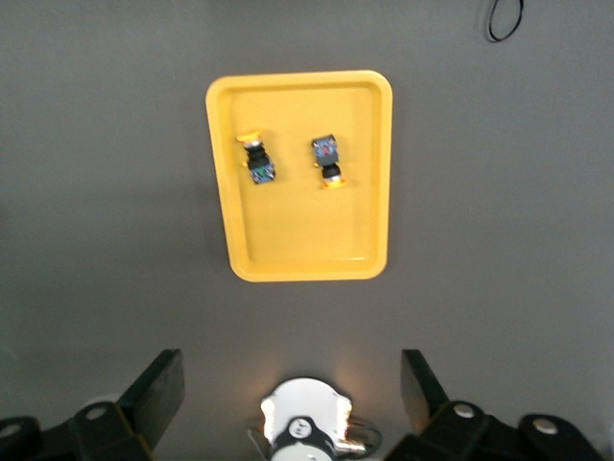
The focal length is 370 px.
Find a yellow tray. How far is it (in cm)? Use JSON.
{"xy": [293, 230], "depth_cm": 63.6}
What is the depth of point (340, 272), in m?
0.642
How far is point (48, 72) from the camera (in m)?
0.547
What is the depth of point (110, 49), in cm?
53.2
